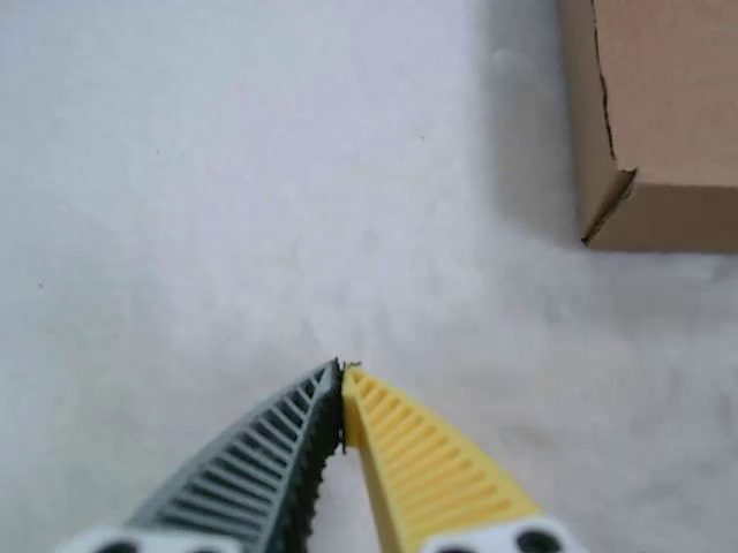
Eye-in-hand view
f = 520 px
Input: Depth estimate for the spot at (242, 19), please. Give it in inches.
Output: Estimated at 9.1 inches.
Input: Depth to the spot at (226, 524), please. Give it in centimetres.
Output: It's roughly 7.9 centimetres from the lens.
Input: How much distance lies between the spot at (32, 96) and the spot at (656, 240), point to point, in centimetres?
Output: Roughly 25.1 centimetres in a straight line.
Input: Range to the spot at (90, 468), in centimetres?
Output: 16.0 centimetres from the camera.
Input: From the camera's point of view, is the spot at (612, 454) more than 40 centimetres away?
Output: no
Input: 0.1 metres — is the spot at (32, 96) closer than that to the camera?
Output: no
